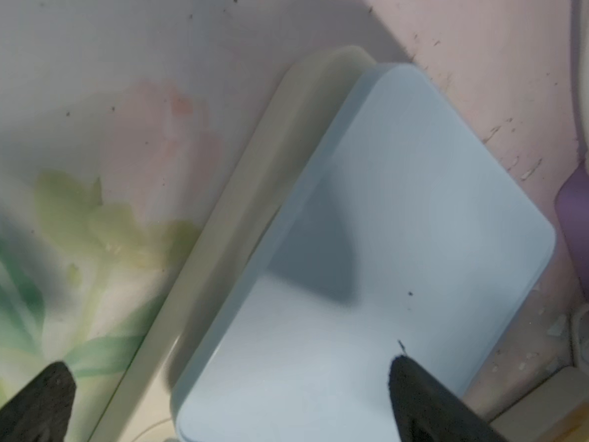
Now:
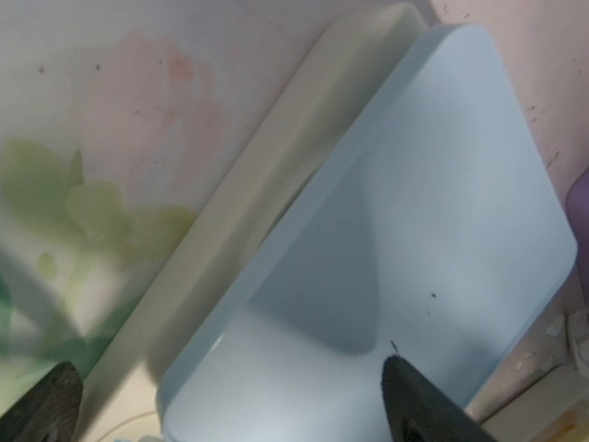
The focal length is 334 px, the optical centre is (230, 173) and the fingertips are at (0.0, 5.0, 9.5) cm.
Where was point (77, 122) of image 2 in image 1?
[97, 155]
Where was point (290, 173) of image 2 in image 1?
[276, 190]
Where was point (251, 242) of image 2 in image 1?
[246, 249]
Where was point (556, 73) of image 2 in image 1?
[531, 86]
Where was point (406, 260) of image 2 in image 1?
[382, 263]
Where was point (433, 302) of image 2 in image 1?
[412, 300]
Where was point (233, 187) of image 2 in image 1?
[230, 203]
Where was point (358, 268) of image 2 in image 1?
[337, 270]
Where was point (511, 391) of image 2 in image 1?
[517, 391]
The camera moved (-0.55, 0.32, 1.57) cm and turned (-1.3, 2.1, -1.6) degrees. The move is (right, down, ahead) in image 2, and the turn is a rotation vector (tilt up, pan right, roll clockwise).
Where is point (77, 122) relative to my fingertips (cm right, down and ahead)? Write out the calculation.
Same point in image 1: (97, 155)
Lens distortion: small, but non-square pixels can throw off triangulation
Depth ≈ 8.5 cm
Right of the camera = (x − centre x) × depth / focal length = (77 − 230) × 8.5 / 334 = -3.9 cm
Down from the camera = (y − centre y) × depth / focal length = (122 − 173) × 8.5 / 334 = -1.3 cm
From the fingertips = (right, down, depth) − fingertips = (-3.9, -1.3, 8.5) − (0.0, 5.0, 9.5) = (-3.9, -6.3, -1.0) cm
Between the fingers? no
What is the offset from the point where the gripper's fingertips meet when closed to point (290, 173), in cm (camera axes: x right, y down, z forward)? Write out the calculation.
Same point in image 1: (276, 190)
Lens distortion: small
Without the rotation = (276, 190) rotated by (1.3, -2.1, 1.6) degrees = (263, 183)
Shift in x = 263 − 290 = -27 px
Pixels from centre = 263 − 230 = 33 px
Depth = (focal length × move right − pixels from centre × move ahead) / shift = (334 × (-0.55) − 33 × 1.57) / (-27) = (-183.7 − 51.81) / (-27) = -235.51 / (-27) = 8.7 cm
Right of the camera = (x − centre x) × depth / focal length = (290 − 230) × 8.7 / 334 = 1.6 cm
Down from the camera = (y − centre y) × depth / focal length = (173 − 173) × 8.7 / 334 = 0.0 cm
From the fingertips = (right, down, depth) − fingertips = (1.6, 0.0, 8.7) − (0.0, 5.0, 9.5) = (1.6, -5.0, -0.8) cm
Between the fingers? no
